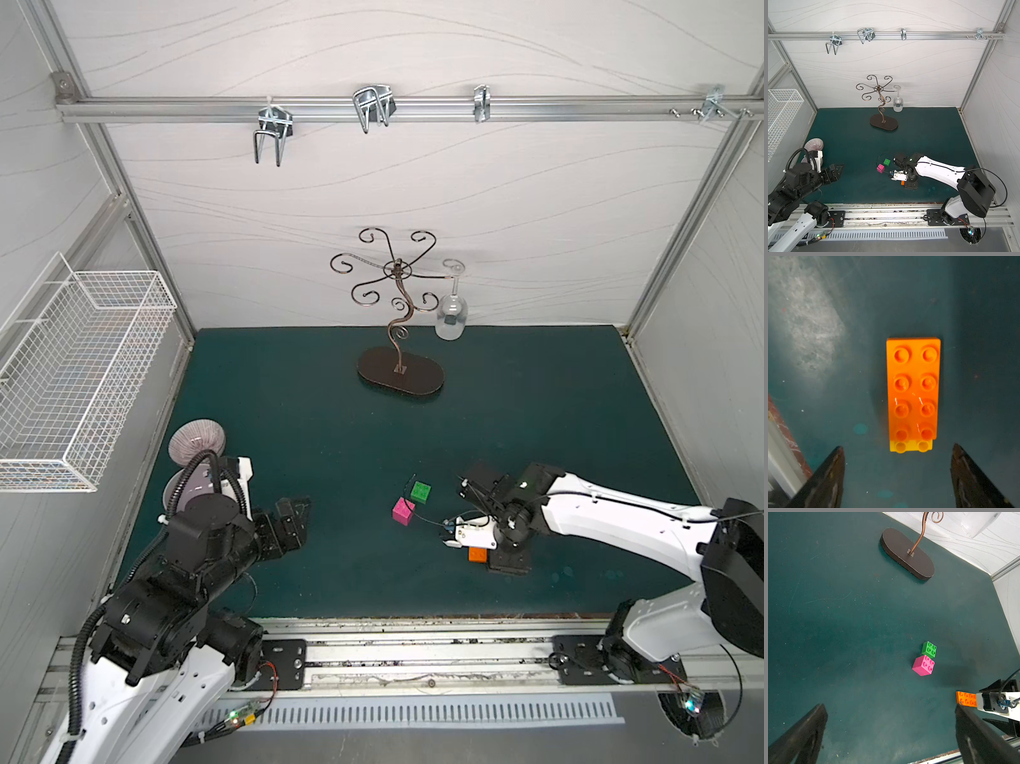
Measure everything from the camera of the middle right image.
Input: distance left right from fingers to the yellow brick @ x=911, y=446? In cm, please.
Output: Something like 1.3 cm right.
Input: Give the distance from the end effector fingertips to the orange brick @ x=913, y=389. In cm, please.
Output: About 3.9 cm from the orange brick @ x=913, y=389.
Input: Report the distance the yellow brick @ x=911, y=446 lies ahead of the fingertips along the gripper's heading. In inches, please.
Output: Roughly 0.8 in.
